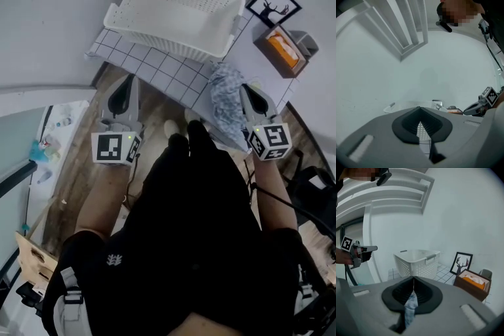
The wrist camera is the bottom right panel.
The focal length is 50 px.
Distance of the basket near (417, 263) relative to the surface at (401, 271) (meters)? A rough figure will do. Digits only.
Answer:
0.20
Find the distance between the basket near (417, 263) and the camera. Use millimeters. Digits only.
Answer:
208
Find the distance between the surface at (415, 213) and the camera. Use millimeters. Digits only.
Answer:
804
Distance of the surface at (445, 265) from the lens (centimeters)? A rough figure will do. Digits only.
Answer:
60
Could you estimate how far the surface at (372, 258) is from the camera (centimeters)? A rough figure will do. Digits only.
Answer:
57
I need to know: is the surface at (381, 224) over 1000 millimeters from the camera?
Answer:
no
